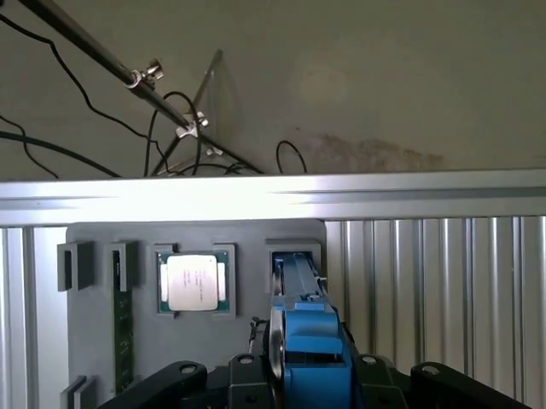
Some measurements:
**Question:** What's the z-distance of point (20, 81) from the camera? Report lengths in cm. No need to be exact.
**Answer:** 114 cm

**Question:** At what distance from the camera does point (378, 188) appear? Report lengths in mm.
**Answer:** 271 mm

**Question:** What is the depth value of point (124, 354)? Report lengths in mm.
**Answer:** 254 mm

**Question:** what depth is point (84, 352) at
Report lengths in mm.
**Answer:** 265 mm

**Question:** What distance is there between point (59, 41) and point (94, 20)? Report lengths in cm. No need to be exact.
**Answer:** 14 cm

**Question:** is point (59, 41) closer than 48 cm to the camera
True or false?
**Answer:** false

